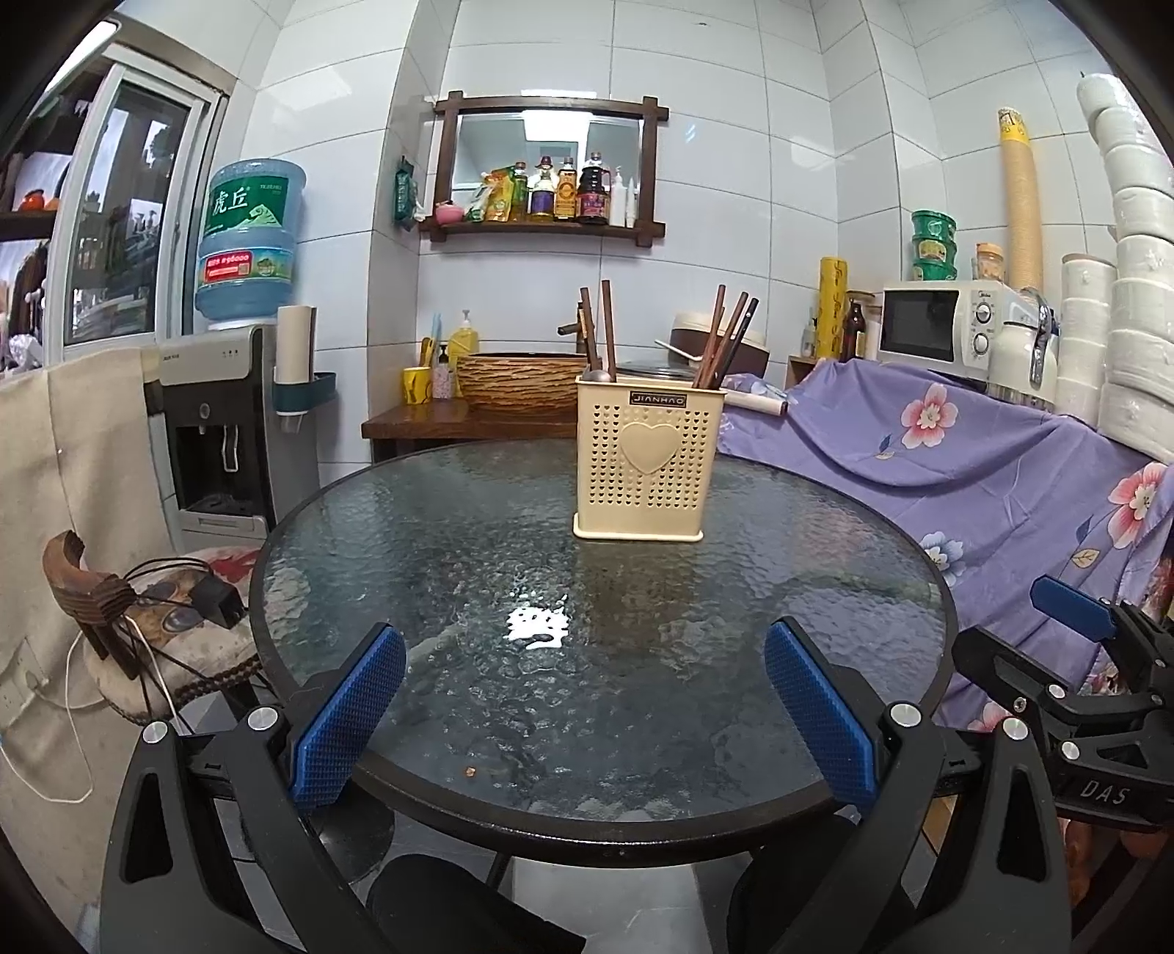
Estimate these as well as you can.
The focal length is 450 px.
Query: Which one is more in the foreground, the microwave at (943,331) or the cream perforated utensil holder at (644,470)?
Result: The cream perforated utensil holder is closer.
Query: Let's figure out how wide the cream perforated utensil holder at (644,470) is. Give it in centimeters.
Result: About 13.0 centimeters, judging by the image.
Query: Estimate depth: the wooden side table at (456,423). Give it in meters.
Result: It's roughly 0.996 meters from the lens.
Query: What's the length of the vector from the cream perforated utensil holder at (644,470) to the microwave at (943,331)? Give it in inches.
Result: Around 38.4 inches, point to point.
